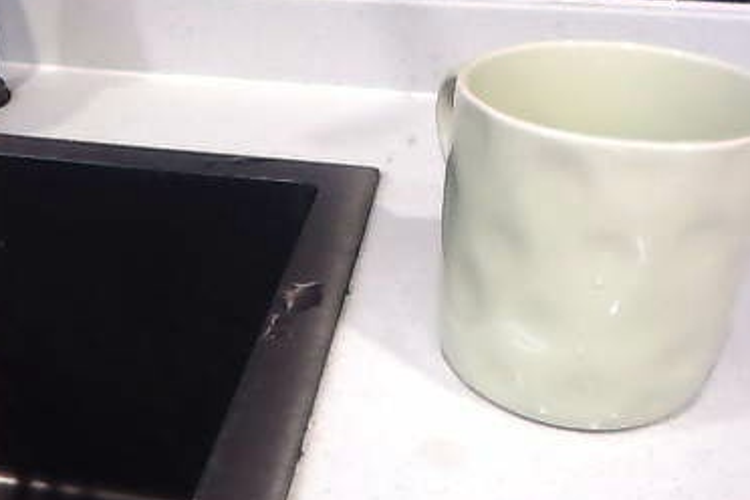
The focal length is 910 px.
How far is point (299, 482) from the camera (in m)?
0.259
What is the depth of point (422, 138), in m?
0.471
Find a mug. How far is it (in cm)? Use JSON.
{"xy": [613, 168], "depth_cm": 22.4}
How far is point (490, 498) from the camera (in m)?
0.252
